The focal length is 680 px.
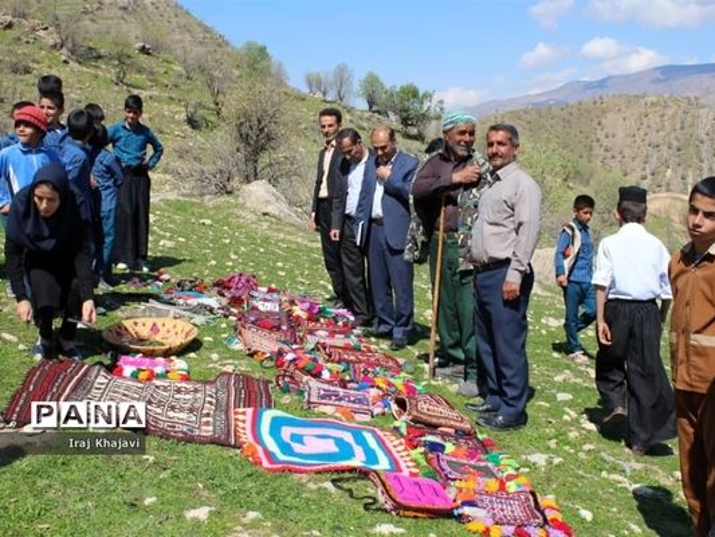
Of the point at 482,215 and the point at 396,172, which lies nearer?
the point at 482,215

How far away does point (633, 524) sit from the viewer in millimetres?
4370

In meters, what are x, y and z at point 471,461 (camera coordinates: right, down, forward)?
(0.79, 1.34, 4.71)

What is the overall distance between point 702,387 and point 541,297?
10374mm

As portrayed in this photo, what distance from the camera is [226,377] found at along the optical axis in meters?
5.53

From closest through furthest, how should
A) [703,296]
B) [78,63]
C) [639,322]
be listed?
[703,296] < [639,322] < [78,63]

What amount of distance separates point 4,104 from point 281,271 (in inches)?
875

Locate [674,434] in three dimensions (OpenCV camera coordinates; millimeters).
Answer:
(2537, 1328, 5414)

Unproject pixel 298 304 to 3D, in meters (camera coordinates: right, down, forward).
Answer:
(-0.72, 0.44, 8.31)

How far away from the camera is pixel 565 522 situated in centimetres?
411

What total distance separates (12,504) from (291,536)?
1.45 metres

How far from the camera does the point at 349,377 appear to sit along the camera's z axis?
6039 millimetres

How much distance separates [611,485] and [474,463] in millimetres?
1091

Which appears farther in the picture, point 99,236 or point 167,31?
point 167,31

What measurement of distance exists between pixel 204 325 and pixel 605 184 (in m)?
58.1

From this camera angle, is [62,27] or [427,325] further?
[62,27]

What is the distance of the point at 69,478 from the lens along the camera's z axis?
3.82m

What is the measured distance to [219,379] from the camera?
5.48m

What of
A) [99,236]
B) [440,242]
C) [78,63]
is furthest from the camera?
[78,63]

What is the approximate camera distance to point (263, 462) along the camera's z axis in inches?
166

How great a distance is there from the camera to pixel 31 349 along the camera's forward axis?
5602 mm

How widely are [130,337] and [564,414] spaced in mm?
4060

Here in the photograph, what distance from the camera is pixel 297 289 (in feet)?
32.7
